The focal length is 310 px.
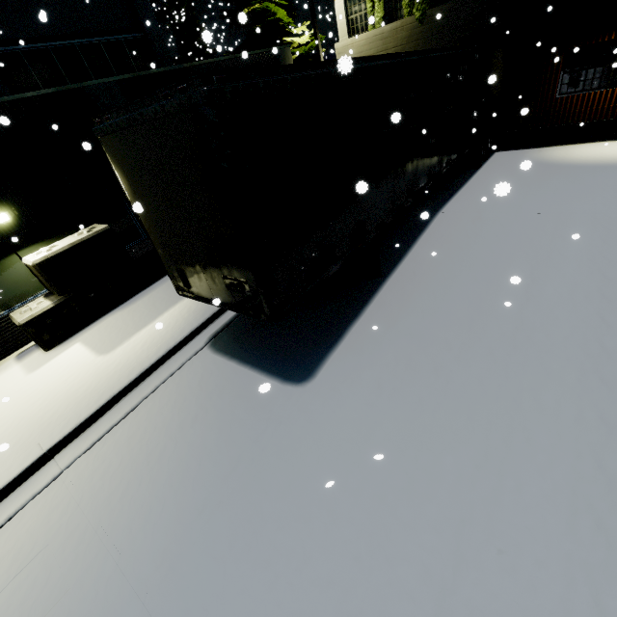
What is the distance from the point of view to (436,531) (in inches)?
126

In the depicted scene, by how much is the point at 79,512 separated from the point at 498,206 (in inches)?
437

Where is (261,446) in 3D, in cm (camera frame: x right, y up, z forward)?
(-68, -200, 446)

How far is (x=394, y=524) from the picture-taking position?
3342mm

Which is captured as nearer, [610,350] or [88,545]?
[88,545]

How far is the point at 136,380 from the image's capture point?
6023mm

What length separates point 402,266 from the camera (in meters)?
7.31

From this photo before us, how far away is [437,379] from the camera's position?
464 centimetres

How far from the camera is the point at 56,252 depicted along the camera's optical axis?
24.1ft

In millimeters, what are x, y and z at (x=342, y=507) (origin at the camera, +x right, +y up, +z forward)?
(399, -2319, 3594)

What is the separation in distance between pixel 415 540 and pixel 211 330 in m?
5.37

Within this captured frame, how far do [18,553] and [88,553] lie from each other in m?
1.10

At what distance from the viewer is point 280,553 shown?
133 inches

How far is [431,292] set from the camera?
6289mm

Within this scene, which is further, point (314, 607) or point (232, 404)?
point (232, 404)

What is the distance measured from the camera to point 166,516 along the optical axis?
4.00m

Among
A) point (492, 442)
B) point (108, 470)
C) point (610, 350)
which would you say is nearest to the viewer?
point (492, 442)

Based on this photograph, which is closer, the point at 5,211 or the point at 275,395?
the point at 275,395

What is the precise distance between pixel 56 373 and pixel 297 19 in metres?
37.4

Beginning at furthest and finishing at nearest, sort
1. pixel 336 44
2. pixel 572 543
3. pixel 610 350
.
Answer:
pixel 336 44
pixel 610 350
pixel 572 543

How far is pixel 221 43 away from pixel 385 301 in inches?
1722

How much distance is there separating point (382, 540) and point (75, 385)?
6.34m

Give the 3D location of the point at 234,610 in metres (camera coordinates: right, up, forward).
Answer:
(-0.74, -3.04, 3.10)
